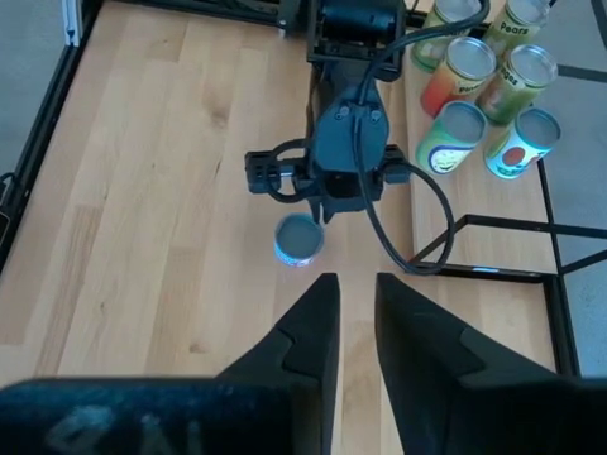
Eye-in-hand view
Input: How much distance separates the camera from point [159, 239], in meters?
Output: Approx. 0.542m.
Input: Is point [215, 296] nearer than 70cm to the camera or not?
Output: Yes.
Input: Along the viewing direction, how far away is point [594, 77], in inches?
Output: Approx. 79.1in.
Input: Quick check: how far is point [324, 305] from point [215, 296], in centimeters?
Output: Approx. 45.9cm.
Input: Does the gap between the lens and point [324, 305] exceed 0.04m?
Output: Yes.
